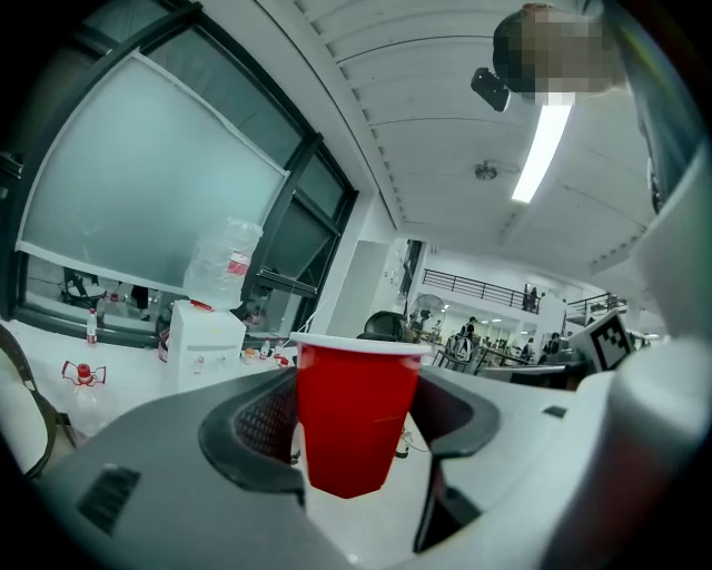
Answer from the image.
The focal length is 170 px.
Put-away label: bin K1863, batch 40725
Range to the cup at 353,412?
The cup at 353,412 is at a depth of 0.08 m.
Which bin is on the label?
Bin K1863
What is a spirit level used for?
It checks whether a surface is level or upright.
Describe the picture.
A gripper's dark jaws are around a red cup with a white rim, in a bright room with a water dispenser by the windows and people in the background.
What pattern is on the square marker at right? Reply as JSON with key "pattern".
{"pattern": "black and white blocks"}
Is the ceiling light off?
No, it's on.
